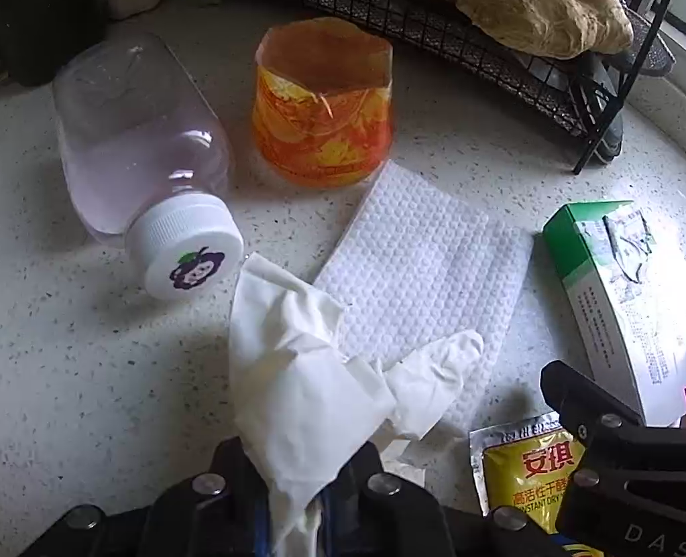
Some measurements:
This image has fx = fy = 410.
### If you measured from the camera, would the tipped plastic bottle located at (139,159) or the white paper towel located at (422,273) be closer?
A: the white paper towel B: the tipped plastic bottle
B: the tipped plastic bottle

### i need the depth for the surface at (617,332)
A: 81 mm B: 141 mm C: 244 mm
B: 141 mm

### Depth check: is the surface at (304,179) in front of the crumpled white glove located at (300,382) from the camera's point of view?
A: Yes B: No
B: No

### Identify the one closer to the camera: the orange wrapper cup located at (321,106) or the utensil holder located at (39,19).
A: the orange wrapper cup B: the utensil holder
A: the orange wrapper cup

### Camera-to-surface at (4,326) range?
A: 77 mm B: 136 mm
B: 136 mm

